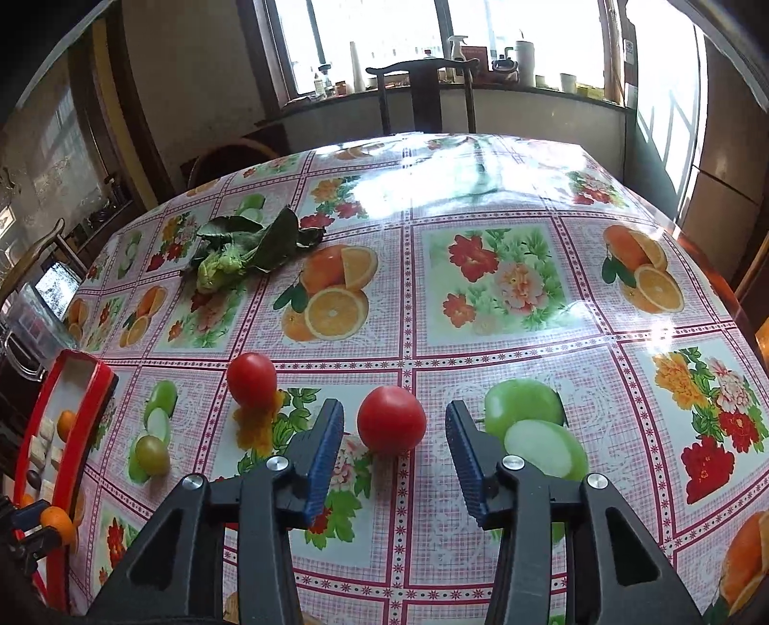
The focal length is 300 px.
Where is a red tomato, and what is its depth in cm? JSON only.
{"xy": [391, 426], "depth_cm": 11.9}
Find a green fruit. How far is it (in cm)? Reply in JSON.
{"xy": [152, 455], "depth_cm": 12.4}
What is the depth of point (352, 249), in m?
0.23
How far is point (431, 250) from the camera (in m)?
0.21
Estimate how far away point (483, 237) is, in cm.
20.9
